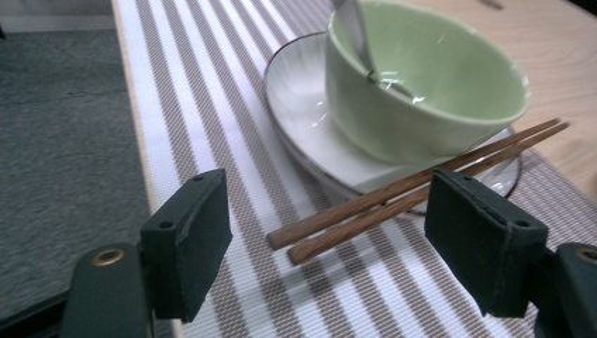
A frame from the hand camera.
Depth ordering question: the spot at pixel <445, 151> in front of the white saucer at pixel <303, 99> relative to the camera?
Yes

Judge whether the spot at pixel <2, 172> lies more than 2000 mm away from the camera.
No

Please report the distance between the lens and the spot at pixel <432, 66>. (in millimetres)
In this image, the depth of the spot at pixel <432, 66> is roughly 232 mm.

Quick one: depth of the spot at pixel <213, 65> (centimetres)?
The z-distance from the camera to the spot at pixel <213, 65> is 24.7 cm.

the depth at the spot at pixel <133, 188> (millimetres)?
Measured from the camera, the spot at pixel <133, 188> is 866 mm away.

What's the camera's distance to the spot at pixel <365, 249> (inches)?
From where the picture was taken, the spot at pixel <365, 249> is about 6.8 in away.

